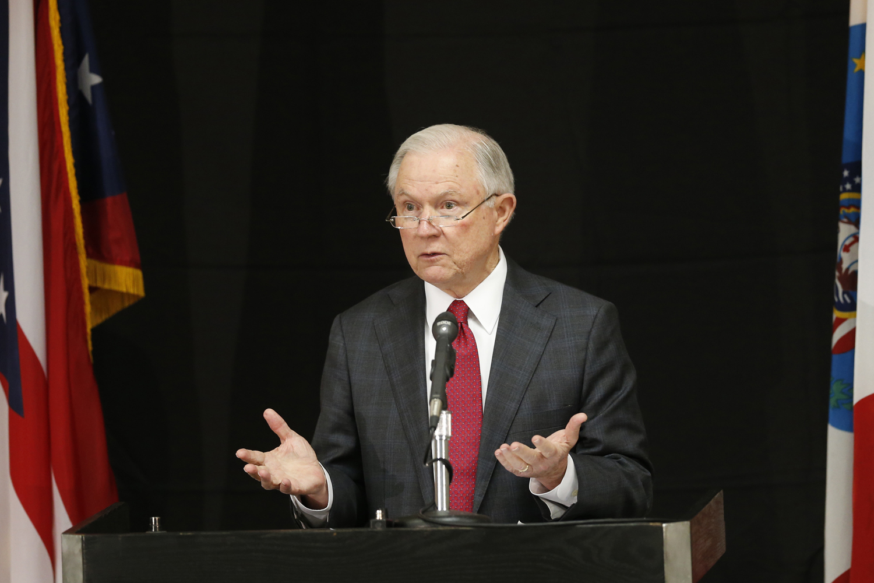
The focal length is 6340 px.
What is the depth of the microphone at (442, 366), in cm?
873.9
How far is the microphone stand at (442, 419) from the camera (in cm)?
874.5
